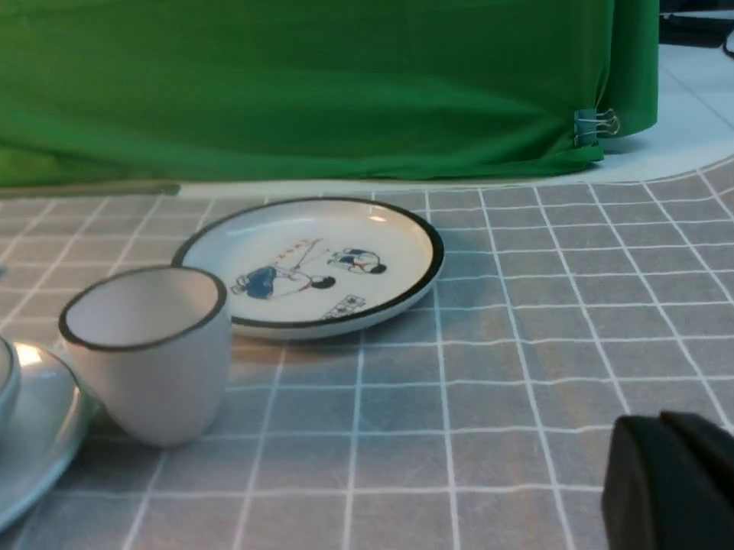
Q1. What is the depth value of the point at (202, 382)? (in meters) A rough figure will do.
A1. 0.34 meters from the camera.

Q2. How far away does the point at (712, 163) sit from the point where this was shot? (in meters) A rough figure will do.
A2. It's 0.60 meters away.

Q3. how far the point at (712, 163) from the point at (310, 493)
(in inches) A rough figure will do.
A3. They're about 19 inches apart.

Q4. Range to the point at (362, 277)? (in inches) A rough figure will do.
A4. The depth is 19 inches.

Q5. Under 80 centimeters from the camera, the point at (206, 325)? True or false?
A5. true

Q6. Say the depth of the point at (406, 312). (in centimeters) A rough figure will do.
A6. Roughly 46 centimeters.

